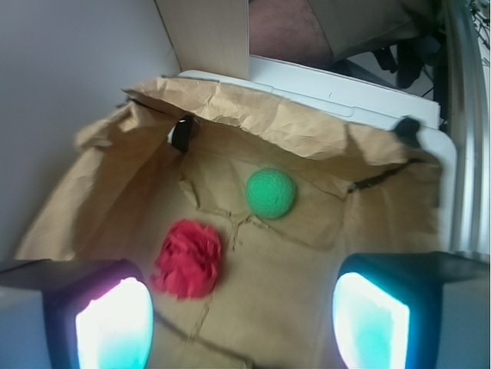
Could a parallel gripper set to 2 centimeters close around the green ball at (271, 192)? (Y/N) N
Work out which of the green ball at (271, 192) and the brown paper bag at (252, 124) is closer to the camera. brown paper bag
